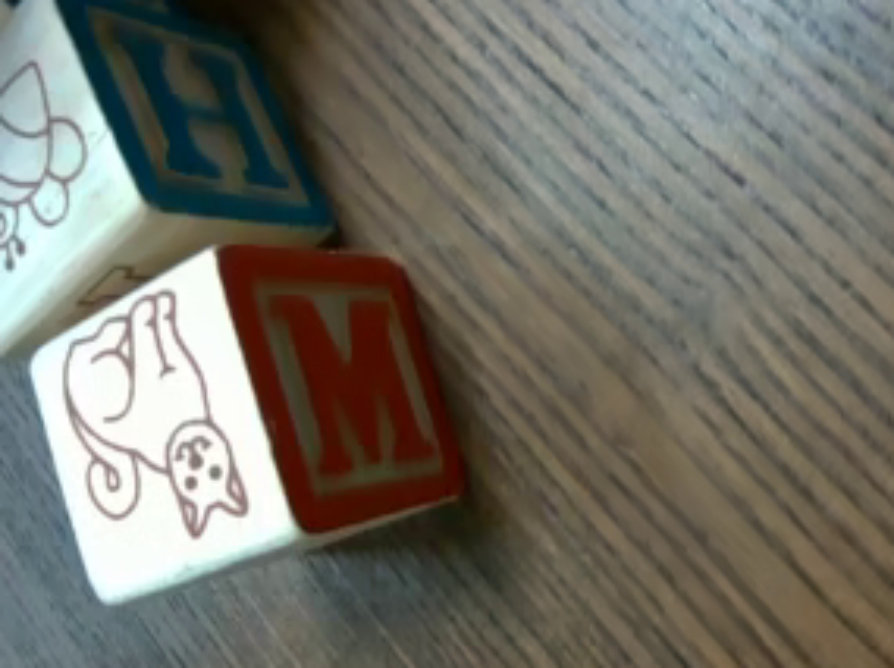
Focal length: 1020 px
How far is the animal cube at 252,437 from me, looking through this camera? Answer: ~4 in
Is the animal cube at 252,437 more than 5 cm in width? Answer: No
